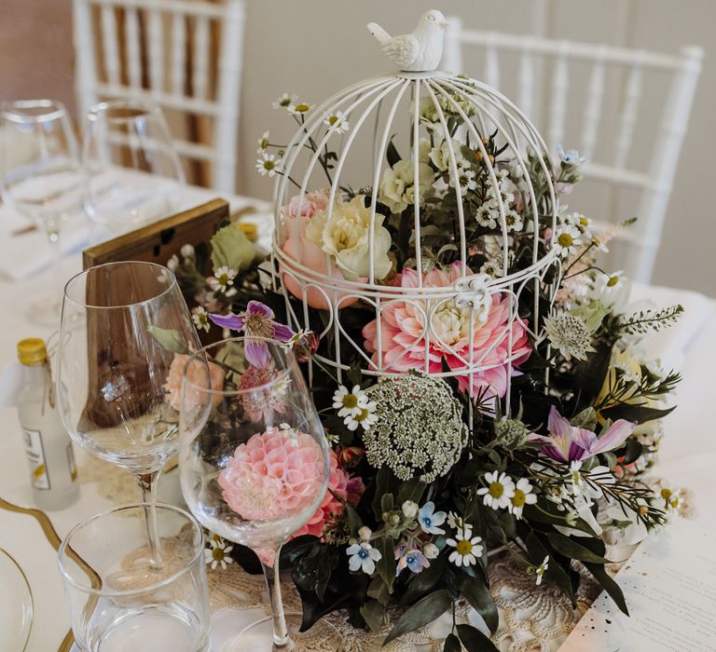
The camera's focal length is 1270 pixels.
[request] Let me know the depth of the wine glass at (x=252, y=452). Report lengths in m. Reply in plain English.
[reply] The wine glass at (x=252, y=452) is at a depth of 0.845 m.
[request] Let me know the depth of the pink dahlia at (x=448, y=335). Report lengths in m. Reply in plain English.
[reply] The pink dahlia at (x=448, y=335) is at a depth of 0.943 m.
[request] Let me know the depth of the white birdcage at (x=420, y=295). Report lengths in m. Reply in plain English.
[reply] The white birdcage at (x=420, y=295) is at a depth of 0.928 m.
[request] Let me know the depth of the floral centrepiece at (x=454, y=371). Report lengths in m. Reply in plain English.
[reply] The floral centrepiece at (x=454, y=371) is at a depth of 0.947 m.
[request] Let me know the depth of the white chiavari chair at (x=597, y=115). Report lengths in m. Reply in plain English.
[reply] The white chiavari chair at (x=597, y=115) is at a depth of 1.773 m.
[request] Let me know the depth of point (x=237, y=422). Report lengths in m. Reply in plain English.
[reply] Point (x=237, y=422) is at a depth of 0.830 m.
